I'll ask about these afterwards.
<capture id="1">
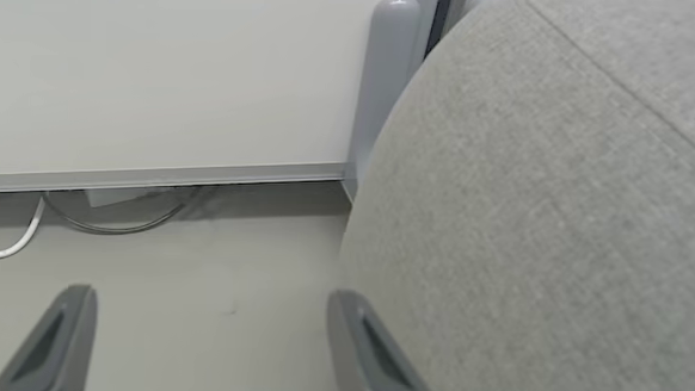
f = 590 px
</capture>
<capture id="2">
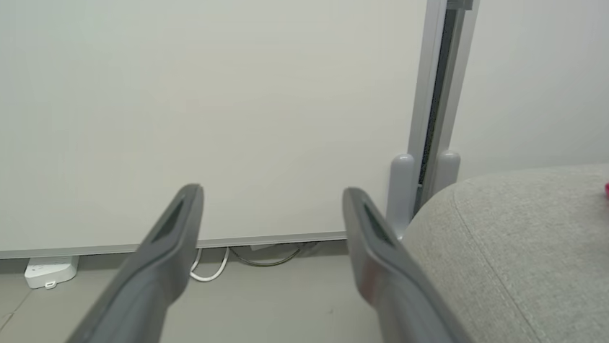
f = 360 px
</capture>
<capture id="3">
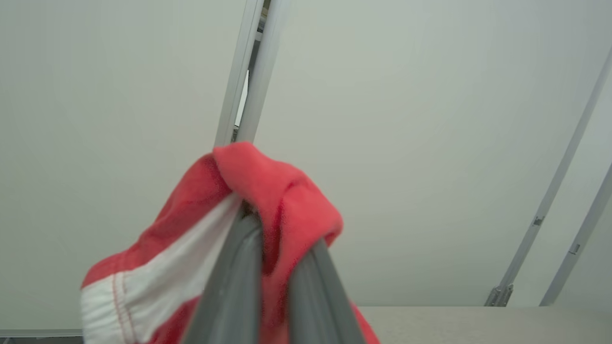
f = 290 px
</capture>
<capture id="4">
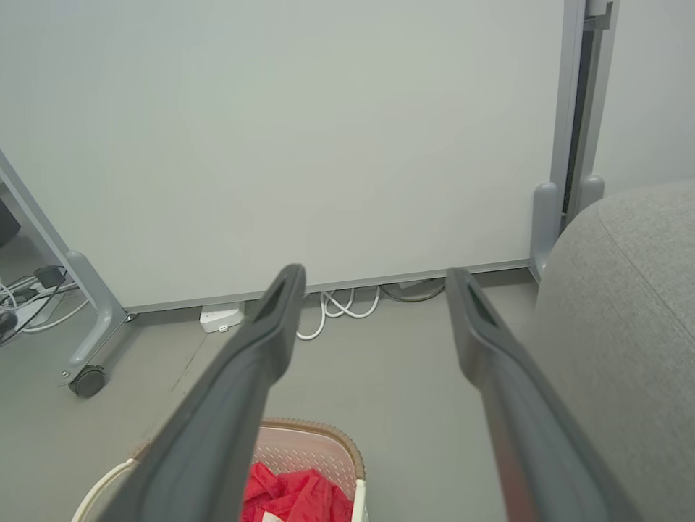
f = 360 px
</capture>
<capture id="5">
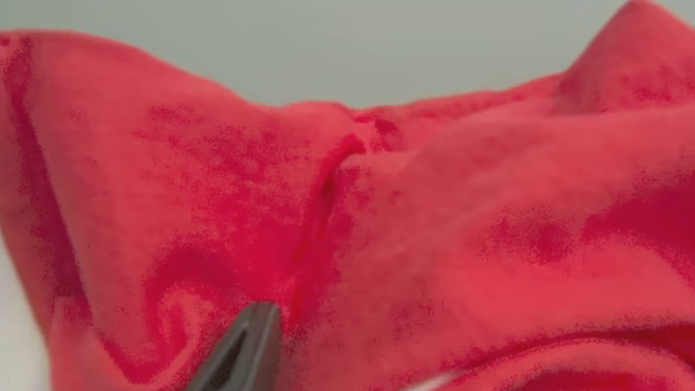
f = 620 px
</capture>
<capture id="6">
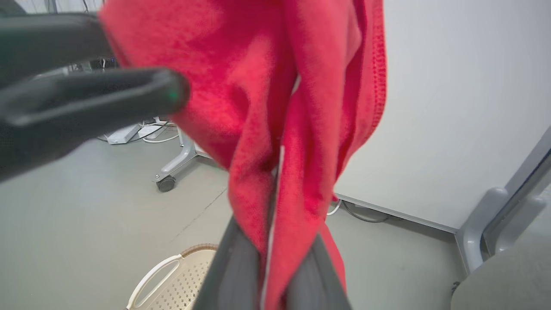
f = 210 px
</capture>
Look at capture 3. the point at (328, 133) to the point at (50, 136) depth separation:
0.208 m
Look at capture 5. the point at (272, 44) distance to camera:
0.595 m
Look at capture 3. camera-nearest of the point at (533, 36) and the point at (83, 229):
the point at (83, 229)
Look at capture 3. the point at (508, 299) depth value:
1.125 m
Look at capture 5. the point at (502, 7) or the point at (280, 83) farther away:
the point at (502, 7)
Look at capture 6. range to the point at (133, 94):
0.077 m
